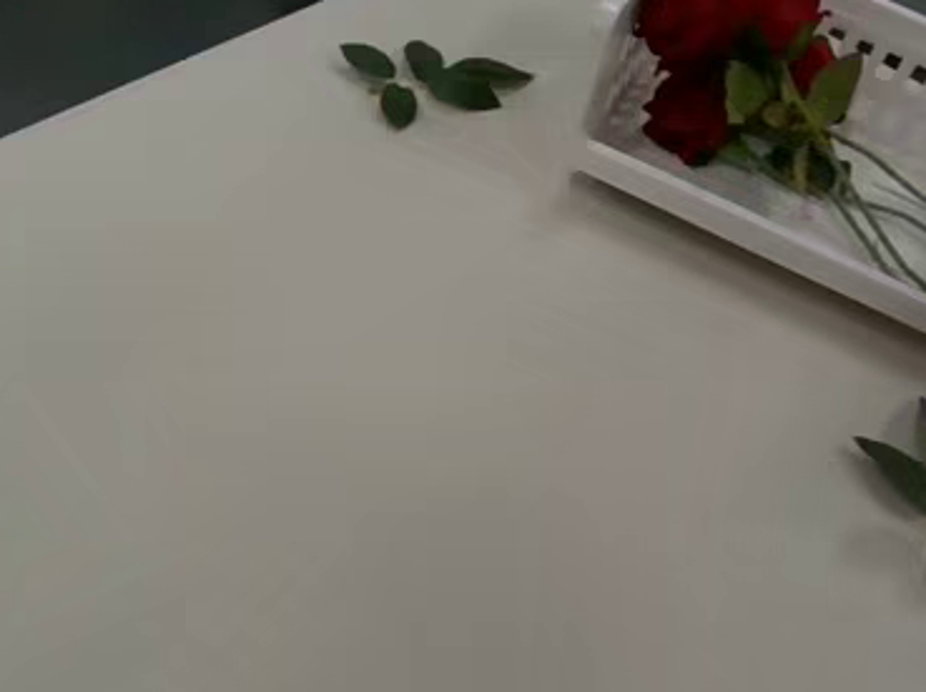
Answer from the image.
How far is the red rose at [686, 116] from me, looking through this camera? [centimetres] The red rose at [686, 116] sits about 72.9cm away.
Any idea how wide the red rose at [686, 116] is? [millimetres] Probably around 57mm.
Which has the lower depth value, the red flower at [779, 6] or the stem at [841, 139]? The red flower is nearer the lens.
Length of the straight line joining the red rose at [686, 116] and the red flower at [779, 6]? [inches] Estimated: 3.9in.
